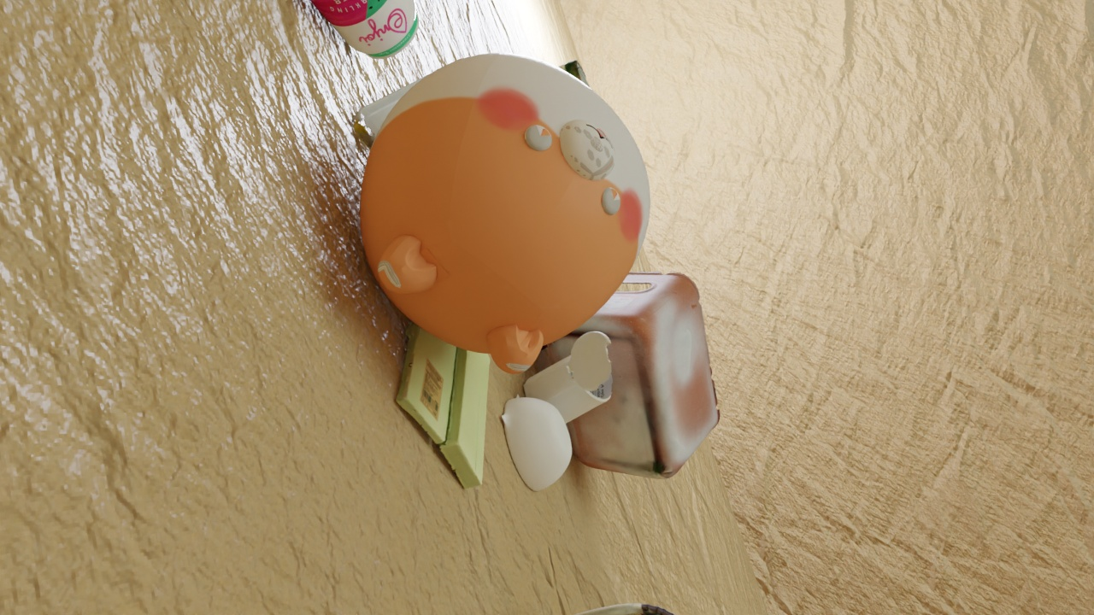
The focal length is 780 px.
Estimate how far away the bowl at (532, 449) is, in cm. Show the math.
Endpoints: (518, 396), (546, 489)
Actual size ~ 11.6 cm
Size in pixels = sqrt((546 - 518)**2 + (489 - 396)**2) = 97 px
Distance = focal length * actual size / size in pixels = 780 * 11.6 / 97 = 93.3 cm
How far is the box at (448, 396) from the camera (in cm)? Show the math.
Endpoints: (472, 352), (464, 488)
Actual size ~ 13.5 cm
Size in pixels = sqrt((472 - 464)**2 + (488 - 352)**2) = 136 px
Distance = focal length * actual size / size in pixels = 780 * 13.5 / 136 = 77.4 cm
